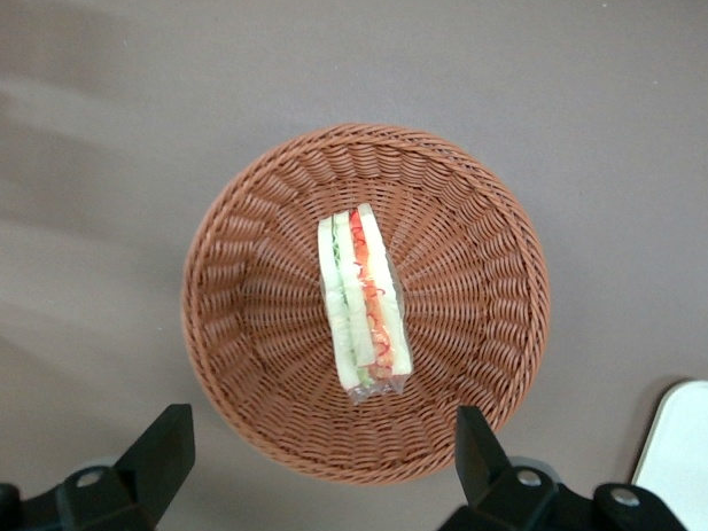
Prompt: Work out whether the point at [520, 220] or the point at [174, 521] is the more distant one. Tell me briefly.
Response: It's the point at [174, 521].

Prompt: what is distance of the point at [492, 215] to the camera
Measure in centimeters. No need to be exact. Tell me briefly.
Response: I'd say 35 centimetres.

Prompt: How far off is the point at [163, 129] from whoever took this picture in centimeters? No need to be exact. Tell me briefly.
Response: About 40 centimetres from the camera.

Prompt: What's the camera's distance to the point at [458, 389] in centimeters? No need to be exact. Tell me briefly.
Response: Looks like 39 centimetres.

Prompt: Tell me the distance from the camera to the point at [312, 158]. Measure in centimeters. No need to be exact. Tell me briefly.
Response: About 35 centimetres from the camera.

Prompt: Camera-to-point at [414, 171] range in centimeters? No need to be exact. Tell me briefly.
Response: Approximately 36 centimetres.

